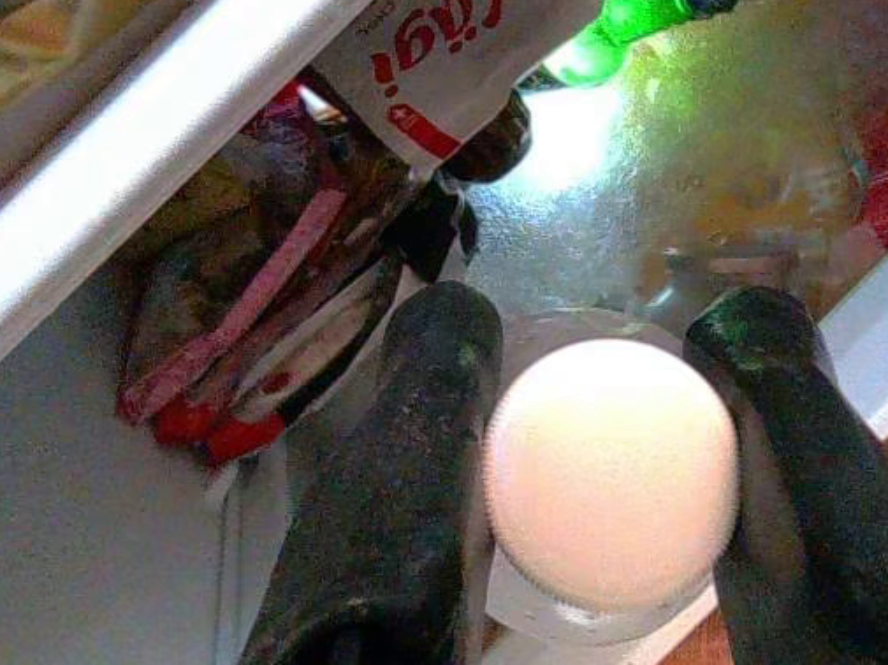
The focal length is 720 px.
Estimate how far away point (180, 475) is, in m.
0.320
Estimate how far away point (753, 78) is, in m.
0.337
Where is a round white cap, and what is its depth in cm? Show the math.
Position in the image: (611, 468)
Opposite edges: (611, 340), (611, 613)
Span in the image = 613 - 340 = 273 px
Actual span ≈ 2.8 cm
Depth = focal length · actual span / span in the image = 720 · 2.8 / 273 = 7.4 cm
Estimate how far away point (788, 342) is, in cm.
8.3
